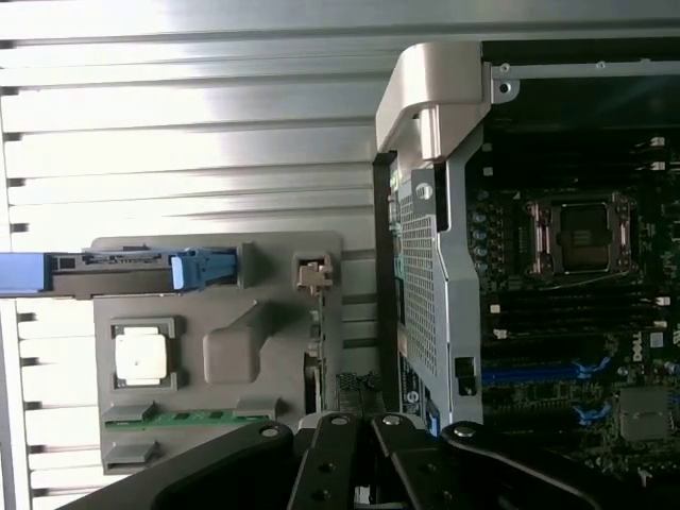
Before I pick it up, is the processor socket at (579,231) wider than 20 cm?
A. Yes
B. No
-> B
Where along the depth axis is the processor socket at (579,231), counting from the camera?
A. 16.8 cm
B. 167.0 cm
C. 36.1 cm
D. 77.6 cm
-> C
